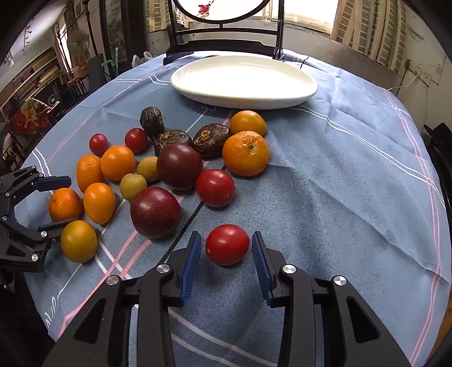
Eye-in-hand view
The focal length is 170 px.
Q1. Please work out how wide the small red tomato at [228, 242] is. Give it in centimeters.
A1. 2.9 cm

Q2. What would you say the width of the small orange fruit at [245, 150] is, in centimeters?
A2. 4.1 cm

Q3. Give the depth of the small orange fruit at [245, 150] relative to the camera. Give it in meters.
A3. 0.143 m

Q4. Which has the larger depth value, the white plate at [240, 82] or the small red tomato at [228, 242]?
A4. the white plate

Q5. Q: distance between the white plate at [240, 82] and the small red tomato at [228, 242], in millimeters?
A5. 290 mm

